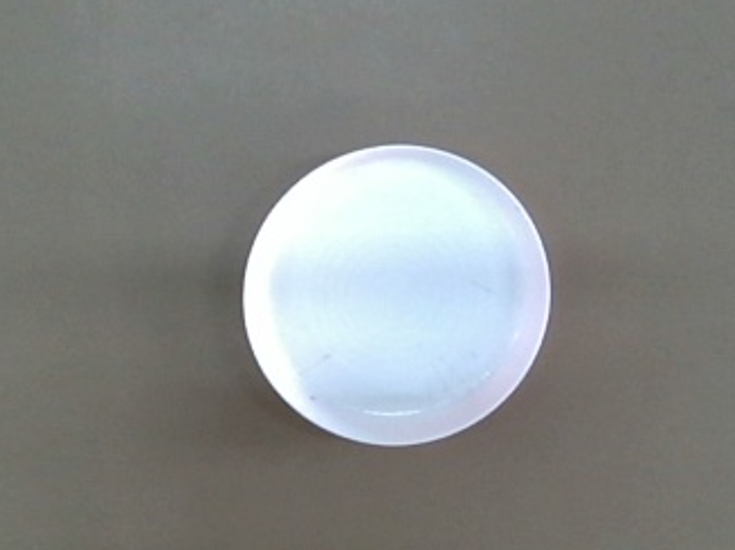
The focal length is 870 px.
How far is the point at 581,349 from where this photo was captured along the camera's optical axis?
55.9cm

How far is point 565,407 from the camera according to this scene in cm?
56.6

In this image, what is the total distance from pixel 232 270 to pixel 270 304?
32 millimetres

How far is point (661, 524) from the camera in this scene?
1.915 feet

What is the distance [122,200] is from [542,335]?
0.270 meters

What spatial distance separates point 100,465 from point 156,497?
0.042 meters

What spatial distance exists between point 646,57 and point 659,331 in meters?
0.170

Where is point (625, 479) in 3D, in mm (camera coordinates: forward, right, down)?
(577, 169, 135)

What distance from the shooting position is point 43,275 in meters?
0.529

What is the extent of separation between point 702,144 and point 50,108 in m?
0.395

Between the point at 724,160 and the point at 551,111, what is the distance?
0.369ft

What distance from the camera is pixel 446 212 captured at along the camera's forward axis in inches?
21.05

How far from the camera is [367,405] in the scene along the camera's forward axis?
1.807ft

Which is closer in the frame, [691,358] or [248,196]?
[248,196]

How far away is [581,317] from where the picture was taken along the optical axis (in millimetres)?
556

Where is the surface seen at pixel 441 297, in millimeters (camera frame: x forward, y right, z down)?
(544, 45, 14)

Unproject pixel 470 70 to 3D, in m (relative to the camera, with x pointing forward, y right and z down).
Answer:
(0.526, 0.061, -0.122)

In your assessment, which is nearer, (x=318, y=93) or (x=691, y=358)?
(x=318, y=93)

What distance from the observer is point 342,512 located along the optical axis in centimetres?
56.8

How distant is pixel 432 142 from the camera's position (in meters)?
0.531

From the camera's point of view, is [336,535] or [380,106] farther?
[336,535]
